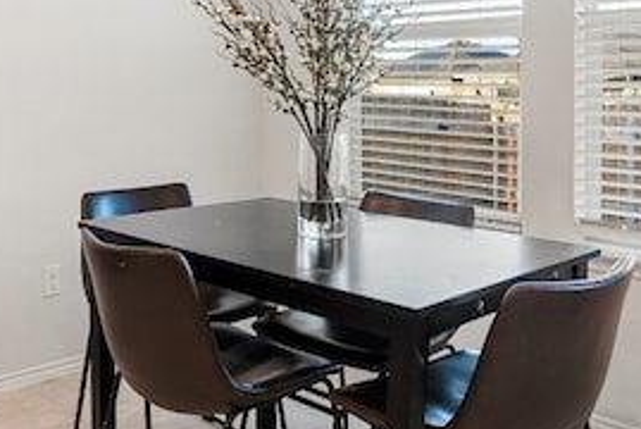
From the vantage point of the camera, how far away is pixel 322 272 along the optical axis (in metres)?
1.79

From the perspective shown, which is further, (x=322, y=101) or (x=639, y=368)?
(x=639, y=368)

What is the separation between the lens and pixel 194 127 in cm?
383

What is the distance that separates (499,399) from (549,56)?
165 cm

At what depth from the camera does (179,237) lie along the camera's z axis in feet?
7.12

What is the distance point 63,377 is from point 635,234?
2319 mm

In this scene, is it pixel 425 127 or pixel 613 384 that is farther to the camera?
pixel 425 127

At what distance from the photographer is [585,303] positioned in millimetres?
1570

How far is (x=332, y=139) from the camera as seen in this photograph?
2177mm

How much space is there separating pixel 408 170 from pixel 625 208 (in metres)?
1.06

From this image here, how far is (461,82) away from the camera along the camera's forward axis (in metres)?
3.27

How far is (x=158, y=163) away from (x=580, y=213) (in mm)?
1871

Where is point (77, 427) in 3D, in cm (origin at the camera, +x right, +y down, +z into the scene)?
(-78, 68, 276)

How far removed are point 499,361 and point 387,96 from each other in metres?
2.23

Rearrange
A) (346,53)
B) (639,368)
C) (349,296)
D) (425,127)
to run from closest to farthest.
(349,296)
(346,53)
(639,368)
(425,127)

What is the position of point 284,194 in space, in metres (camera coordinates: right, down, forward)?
(-0.17, -0.11, 4.05)

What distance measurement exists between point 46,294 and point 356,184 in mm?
1429

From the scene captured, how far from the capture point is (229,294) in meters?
2.82

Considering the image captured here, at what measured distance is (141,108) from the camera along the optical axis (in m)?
3.62

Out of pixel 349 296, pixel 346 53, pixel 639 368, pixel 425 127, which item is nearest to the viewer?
pixel 349 296

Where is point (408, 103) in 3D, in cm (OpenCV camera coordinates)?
(39, -49, 354)

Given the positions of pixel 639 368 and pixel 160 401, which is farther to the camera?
pixel 639 368

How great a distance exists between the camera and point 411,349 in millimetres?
1538
